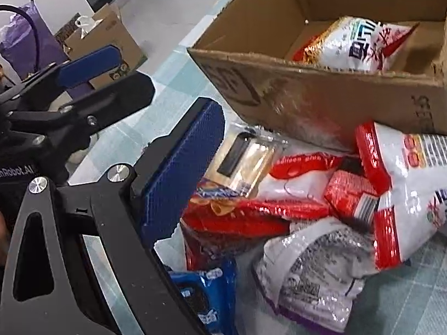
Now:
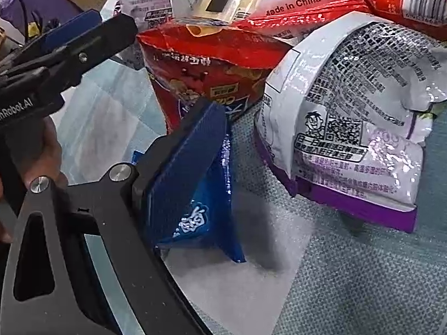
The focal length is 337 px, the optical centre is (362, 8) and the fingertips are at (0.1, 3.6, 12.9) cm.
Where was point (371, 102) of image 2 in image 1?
[327, 270]
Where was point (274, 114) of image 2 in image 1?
[269, 273]
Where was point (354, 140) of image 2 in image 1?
[314, 293]
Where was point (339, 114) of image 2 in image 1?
[306, 278]
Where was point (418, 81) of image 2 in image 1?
[357, 262]
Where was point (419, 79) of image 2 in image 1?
[358, 261]
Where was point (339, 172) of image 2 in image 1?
[304, 308]
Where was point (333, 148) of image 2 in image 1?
[301, 296]
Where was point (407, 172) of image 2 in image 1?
[343, 310]
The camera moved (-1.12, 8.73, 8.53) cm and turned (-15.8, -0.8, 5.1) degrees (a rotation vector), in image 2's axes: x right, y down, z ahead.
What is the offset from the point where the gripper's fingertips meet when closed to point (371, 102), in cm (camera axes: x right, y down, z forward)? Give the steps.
In image 1: (327, 270)
Lens distortion: too large to triangulate
Depth ≈ 12.8 cm
Right of the camera = (x - centre x) × depth / focal length = (371 - 362) × 12.8 / 337 = 0.3 cm
Down from the camera = (y - centre y) × depth / focal length = (102 - 8) × 12.8 / 337 = 3.6 cm
From the fingertips = (right, down, depth) - fingertips = (0.3, 3.6, 12.8) - (0.1, 3.6, 12.9) = (0.2, 0.0, -0.1) cm
Between the fingers? yes
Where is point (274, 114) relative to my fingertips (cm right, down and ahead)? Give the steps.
In image 1: (269, 273)
Lens distortion: too large to triangulate
Depth ≈ 11.9 cm
Right of the camera ≈ -3.3 cm
Down from the camera ≈ 4.0 cm
From the fingertips = (right, down, depth) - fingertips = (-3.3, 4.0, 11.9) - (0.1, 3.6, 12.9) = (-3.4, 0.4, -1.0) cm
Between the fingers? maybe
